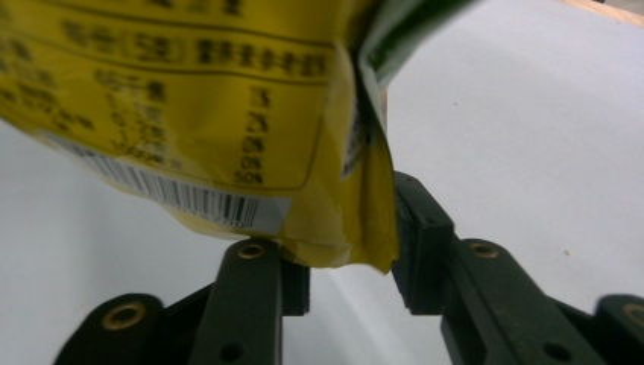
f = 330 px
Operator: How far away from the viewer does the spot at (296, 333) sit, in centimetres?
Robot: Around 12.9 centimetres.
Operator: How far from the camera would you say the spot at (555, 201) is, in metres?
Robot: Maybe 0.164 metres.
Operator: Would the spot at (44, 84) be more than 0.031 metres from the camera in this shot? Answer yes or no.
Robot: yes
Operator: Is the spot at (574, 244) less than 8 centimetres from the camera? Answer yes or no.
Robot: no
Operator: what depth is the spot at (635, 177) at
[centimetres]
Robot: It's roughly 17.1 centimetres from the lens.
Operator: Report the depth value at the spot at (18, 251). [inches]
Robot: The camera is 6.3 inches from the spot at (18, 251).
